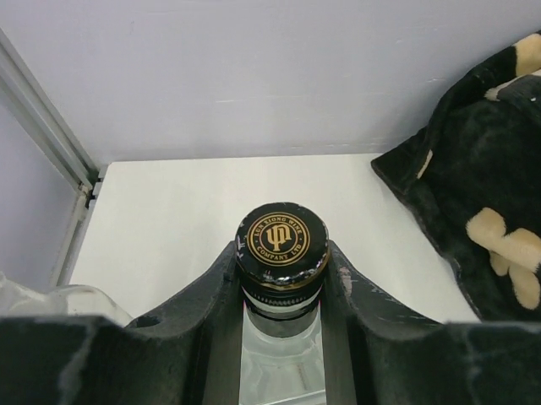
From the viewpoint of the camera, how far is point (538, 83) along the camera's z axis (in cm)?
30.9

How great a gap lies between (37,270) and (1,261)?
0.06 meters

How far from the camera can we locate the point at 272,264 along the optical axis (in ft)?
0.33

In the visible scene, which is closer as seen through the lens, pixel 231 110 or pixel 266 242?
pixel 266 242

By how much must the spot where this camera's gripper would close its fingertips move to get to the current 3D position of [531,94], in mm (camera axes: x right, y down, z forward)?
(224, -114, 159)

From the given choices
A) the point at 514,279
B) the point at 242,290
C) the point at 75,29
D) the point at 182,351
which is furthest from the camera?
the point at 75,29

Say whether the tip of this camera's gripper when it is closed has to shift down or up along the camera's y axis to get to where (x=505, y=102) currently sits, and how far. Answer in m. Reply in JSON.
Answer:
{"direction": "up", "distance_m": 0.116}

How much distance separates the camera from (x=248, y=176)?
48.4cm

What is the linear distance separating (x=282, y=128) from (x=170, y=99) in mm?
143

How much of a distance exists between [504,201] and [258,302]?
302 millimetres

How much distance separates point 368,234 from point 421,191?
0.08m

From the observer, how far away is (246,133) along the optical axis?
0.49 metres

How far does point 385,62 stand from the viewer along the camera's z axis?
0.40 metres

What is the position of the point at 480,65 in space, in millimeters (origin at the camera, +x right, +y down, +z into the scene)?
(224, -147, 377)

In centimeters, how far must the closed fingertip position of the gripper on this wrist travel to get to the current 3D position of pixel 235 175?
34.6

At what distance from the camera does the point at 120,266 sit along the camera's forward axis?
0.42 metres

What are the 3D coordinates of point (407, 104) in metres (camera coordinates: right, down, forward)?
(0.171, -0.123, 0.448)

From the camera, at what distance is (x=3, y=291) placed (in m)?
0.15

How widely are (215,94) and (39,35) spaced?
182 millimetres

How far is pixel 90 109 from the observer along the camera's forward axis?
452mm

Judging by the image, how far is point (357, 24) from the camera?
37.0 centimetres

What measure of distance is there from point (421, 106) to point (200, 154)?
0.30 m

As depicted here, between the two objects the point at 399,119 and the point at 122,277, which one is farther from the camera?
the point at 399,119

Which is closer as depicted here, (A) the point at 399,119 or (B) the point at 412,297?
(B) the point at 412,297

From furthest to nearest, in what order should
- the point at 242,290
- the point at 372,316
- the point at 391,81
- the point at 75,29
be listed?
the point at 391,81 > the point at 75,29 > the point at 242,290 > the point at 372,316

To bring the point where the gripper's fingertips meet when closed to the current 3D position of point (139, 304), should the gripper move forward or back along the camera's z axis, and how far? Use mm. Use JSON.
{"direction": "forward", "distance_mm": 244}

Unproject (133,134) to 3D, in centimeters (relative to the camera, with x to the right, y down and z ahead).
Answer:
(-17.8, -8.9, 48.5)
